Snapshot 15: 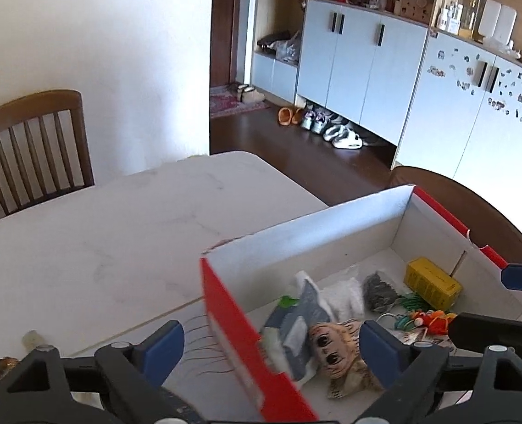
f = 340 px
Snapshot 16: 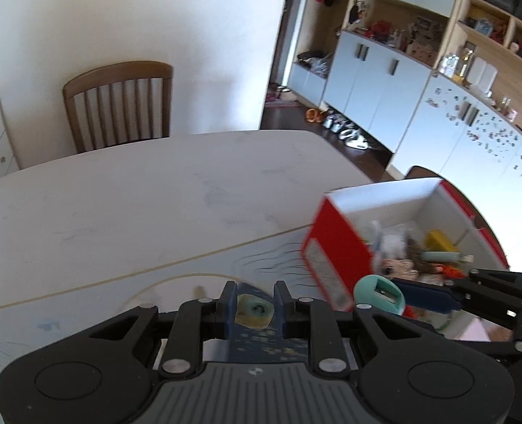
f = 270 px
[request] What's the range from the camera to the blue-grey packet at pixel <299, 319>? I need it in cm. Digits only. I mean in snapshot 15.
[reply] 28
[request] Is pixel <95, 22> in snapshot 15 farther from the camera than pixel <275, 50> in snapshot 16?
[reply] No
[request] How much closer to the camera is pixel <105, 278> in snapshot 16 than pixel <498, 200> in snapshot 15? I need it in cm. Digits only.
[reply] 127
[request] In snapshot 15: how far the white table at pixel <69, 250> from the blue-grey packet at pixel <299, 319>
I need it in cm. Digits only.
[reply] 32
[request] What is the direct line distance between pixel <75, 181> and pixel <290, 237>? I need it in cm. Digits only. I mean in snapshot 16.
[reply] 38
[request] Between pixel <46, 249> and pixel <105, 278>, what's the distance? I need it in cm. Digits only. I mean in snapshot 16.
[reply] 11
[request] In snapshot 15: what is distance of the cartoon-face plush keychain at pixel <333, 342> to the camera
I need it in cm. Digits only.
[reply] 28
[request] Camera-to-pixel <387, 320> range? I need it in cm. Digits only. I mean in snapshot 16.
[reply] 8
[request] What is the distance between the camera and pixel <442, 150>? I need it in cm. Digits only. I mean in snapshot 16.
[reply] 156
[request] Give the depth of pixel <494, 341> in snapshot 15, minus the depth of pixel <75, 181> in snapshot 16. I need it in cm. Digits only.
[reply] -26
